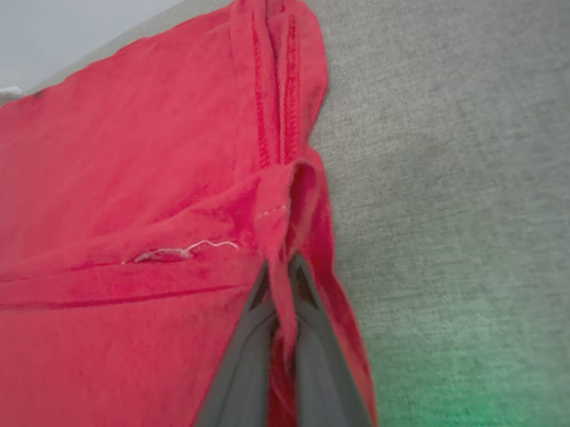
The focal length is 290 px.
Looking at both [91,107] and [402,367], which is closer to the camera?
[402,367]

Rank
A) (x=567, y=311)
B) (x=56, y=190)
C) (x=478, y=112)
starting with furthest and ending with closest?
(x=56, y=190), (x=478, y=112), (x=567, y=311)

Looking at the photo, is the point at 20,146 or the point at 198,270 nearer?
the point at 198,270

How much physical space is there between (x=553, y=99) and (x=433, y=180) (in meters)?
0.047

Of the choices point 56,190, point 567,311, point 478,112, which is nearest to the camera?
point 567,311

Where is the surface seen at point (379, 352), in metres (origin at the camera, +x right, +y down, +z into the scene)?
(0.027, 0.040, 0.084)

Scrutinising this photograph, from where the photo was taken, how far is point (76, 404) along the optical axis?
105mm

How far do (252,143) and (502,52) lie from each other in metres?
0.098

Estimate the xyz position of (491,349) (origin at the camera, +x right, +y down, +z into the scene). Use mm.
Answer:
(54, 35, 76)

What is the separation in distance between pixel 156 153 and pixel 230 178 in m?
0.048

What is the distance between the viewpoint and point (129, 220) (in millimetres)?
126

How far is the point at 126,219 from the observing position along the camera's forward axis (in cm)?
12.7

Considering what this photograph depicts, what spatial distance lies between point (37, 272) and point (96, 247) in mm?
40

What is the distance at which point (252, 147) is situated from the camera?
11.4cm

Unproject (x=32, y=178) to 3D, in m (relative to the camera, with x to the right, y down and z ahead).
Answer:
(-0.154, -0.022, 0.172)

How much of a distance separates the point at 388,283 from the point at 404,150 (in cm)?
4.6

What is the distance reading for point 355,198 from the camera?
10.2 centimetres

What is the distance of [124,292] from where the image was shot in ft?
0.370

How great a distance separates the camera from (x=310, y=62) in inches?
4.98

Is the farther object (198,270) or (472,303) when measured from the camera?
(198,270)

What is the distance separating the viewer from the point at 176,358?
97mm

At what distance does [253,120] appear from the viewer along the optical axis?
11.9 cm

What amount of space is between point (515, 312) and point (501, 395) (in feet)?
0.069
